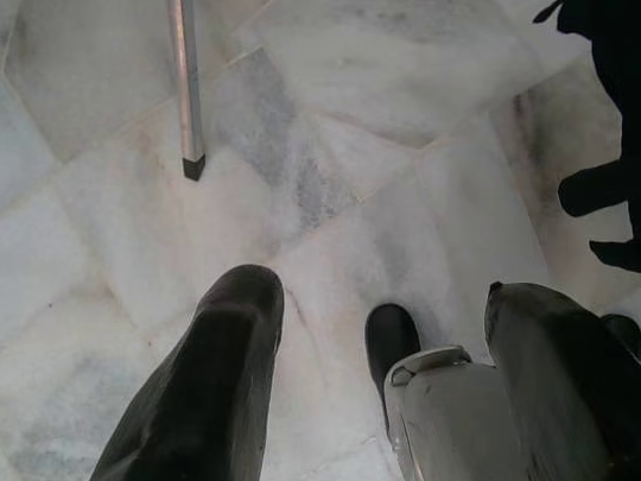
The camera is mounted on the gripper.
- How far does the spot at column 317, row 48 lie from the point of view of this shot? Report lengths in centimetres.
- About 70.7cm.
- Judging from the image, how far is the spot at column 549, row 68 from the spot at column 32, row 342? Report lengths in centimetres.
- About 84.0cm.
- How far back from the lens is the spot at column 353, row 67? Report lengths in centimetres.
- About 70.1cm.
